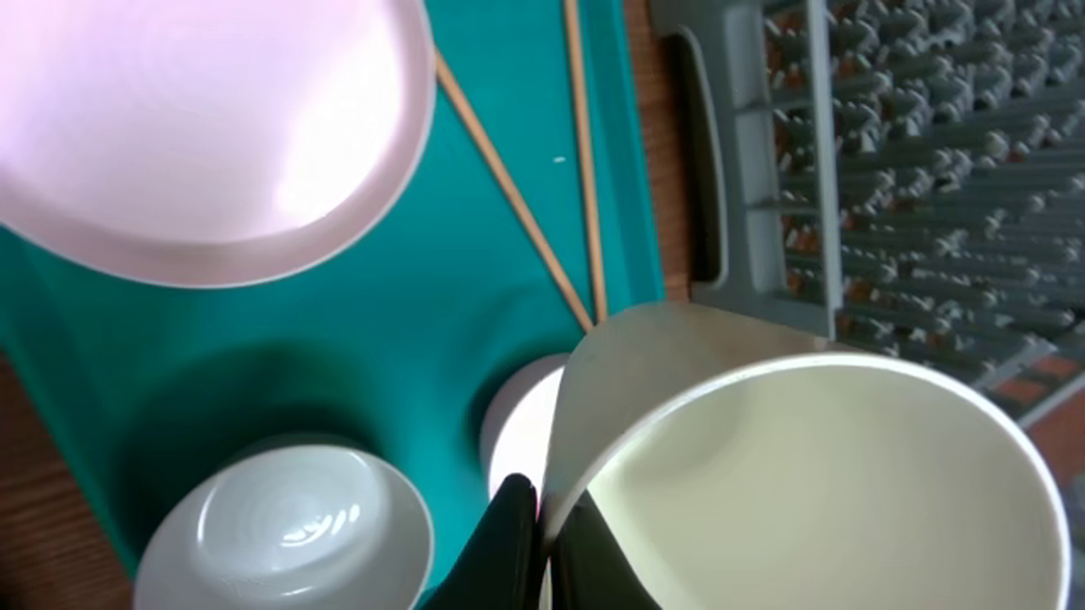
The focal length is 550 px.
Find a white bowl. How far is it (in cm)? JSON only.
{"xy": [299, 532], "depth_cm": 27.9}
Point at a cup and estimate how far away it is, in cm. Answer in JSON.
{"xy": [811, 480], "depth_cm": 11.9}
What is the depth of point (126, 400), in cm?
24.0
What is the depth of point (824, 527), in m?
0.114
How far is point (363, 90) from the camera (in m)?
0.252
